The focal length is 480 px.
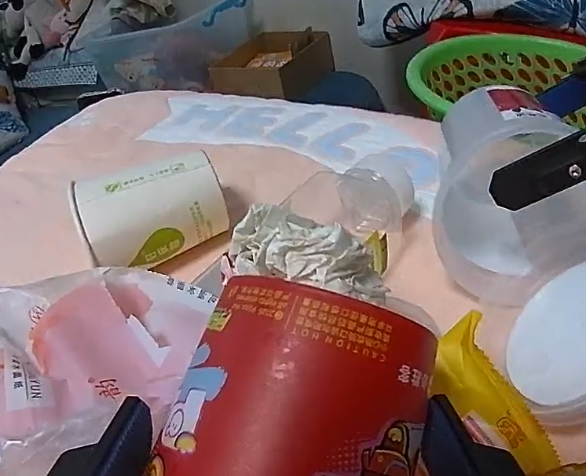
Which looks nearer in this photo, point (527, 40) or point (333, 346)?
point (333, 346)

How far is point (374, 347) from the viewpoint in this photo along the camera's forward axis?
97 mm

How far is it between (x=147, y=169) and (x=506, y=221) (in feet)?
0.638

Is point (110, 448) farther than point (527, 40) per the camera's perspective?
No

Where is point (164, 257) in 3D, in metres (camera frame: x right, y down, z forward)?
(-0.074, 0.010, 0.272)

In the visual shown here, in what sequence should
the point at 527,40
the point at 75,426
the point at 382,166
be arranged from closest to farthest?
1. the point at 75,426
2. the point at 382,166
3. the point at 527,40

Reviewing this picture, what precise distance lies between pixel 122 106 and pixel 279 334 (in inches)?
19.77

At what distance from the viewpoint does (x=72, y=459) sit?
3.23 inches

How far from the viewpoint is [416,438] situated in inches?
3.97

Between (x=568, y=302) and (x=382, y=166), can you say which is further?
(x=382, y=166)

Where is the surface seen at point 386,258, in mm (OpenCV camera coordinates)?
(47, 10, 240)

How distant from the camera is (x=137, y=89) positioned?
4.109ft

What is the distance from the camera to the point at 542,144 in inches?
7.10

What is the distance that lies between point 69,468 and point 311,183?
264mm

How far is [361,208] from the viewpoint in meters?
0.290

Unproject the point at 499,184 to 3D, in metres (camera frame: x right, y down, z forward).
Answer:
(0.083, -0.023, 0.183)

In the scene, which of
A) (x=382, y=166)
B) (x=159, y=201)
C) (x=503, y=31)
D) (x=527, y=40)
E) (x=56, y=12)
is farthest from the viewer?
(x=56, y=12)

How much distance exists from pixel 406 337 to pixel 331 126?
1.006 ft

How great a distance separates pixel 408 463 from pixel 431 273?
0.523ft

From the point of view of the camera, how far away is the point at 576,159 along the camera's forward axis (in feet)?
0.507

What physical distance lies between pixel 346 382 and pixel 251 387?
0.019 meters

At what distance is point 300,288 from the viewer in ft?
0.334

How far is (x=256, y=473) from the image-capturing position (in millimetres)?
85
